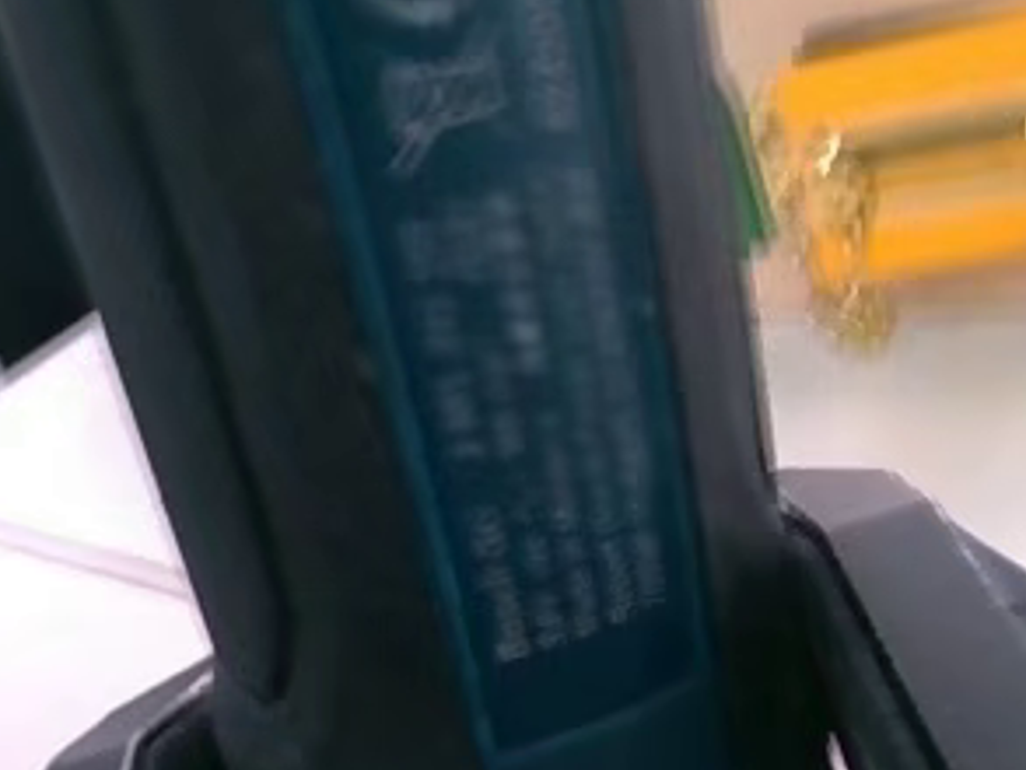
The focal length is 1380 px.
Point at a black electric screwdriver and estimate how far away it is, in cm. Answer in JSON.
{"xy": [355, 43], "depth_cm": 5.6}
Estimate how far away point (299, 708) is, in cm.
6.9
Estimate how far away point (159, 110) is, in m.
0.058
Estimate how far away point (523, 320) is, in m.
0.060
